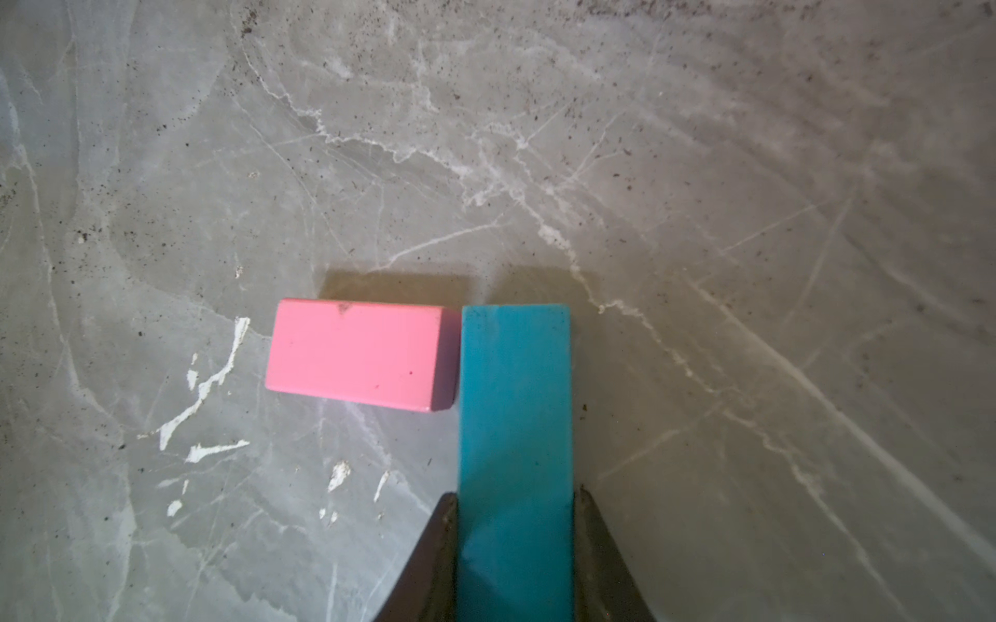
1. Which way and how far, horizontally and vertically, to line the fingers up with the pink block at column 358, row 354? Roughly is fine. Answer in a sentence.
To point right at the pink block at column 358, row 354, I need to shift 45 millimetres to the left and 31 millimetres up.
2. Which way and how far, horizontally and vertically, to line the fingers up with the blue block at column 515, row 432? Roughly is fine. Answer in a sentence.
To point right at the blue block at column 515, row 432, I need to shift 1 millimetre to the right and 26 millimetres up.
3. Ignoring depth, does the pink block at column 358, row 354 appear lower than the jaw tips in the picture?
No.
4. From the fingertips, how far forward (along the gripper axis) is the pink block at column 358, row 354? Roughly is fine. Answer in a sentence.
Ignoring sideways offset, the pink block at column 358, row 354 is ahead of the fingertips along the tool axis by 25 millimetres.
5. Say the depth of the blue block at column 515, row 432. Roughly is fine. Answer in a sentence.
The depth of the blue block at column 515, row 432 is 85 millimetres.
